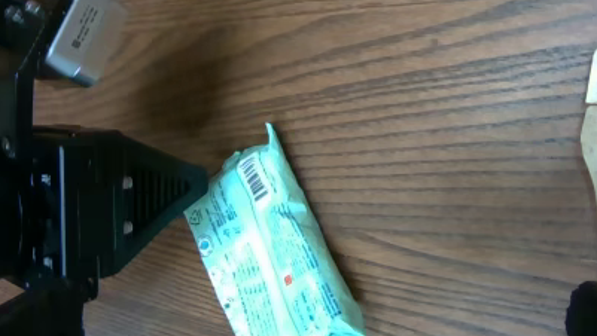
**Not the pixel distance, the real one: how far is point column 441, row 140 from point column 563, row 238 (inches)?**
Looks like 2.8in.

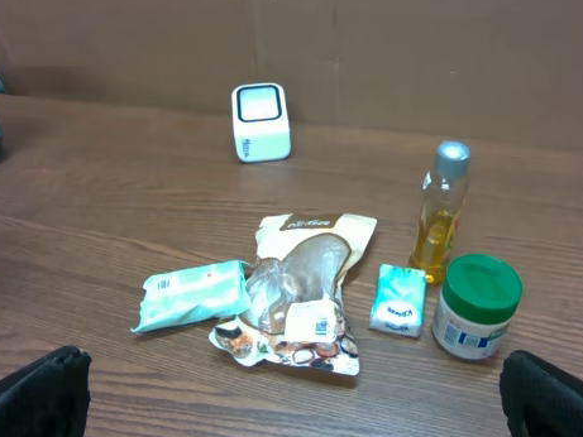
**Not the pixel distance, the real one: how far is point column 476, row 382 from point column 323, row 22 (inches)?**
Looks like 22.7in.

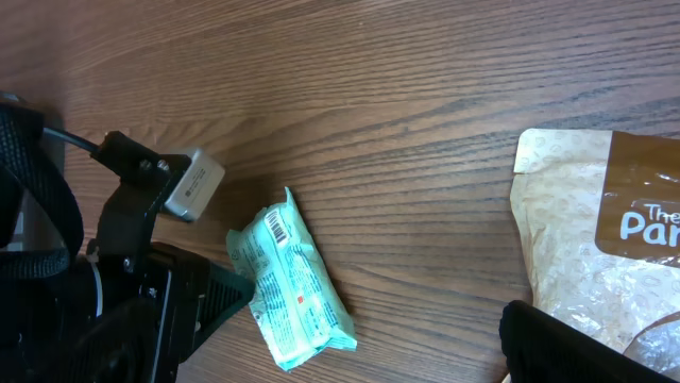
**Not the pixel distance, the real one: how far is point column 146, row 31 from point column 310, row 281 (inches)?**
Looks like 13.4in.

